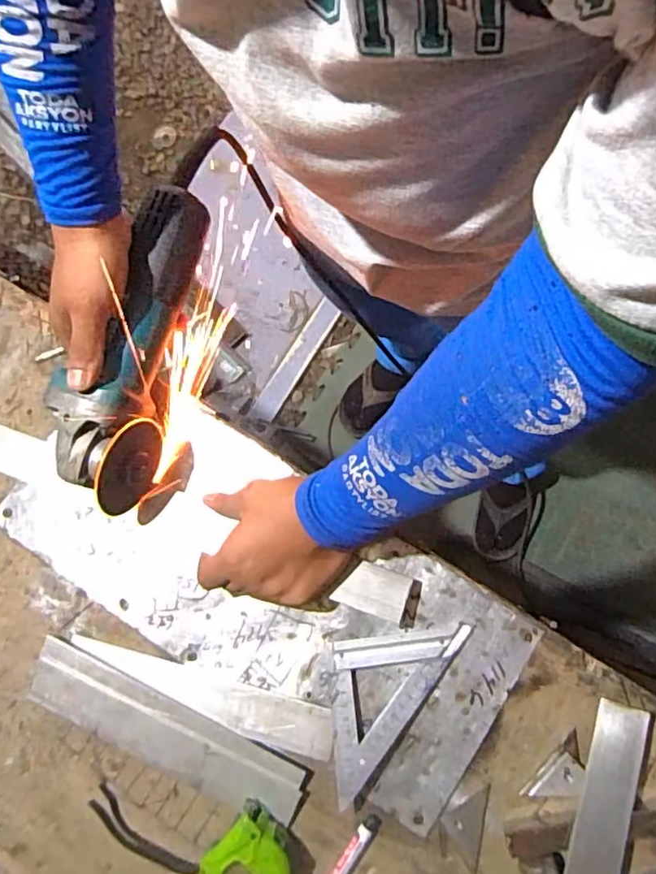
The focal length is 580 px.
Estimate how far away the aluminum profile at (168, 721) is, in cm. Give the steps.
Opposite edges: (35, 664), (300, 806)
Real size ≈ 24.8 cm
Size in pixels = √((300 − 35)² + (806 − 664)²) = 301 px
Depth = focal length × real size ÷ size in pixels = 580 × 24.8 ÷ 301 = 47.8 cm
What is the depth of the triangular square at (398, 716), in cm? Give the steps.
Opposite edges: (463, 622), (341, 811)
Real size ≈ 18.6 cm
Size in pixels = √((463 − 341)² + (811 − 622)²) = 225 px
Depth = focal length × real size ÷ size in pixels = 580 × 18.6 ÷ 225 = 47.9 cm
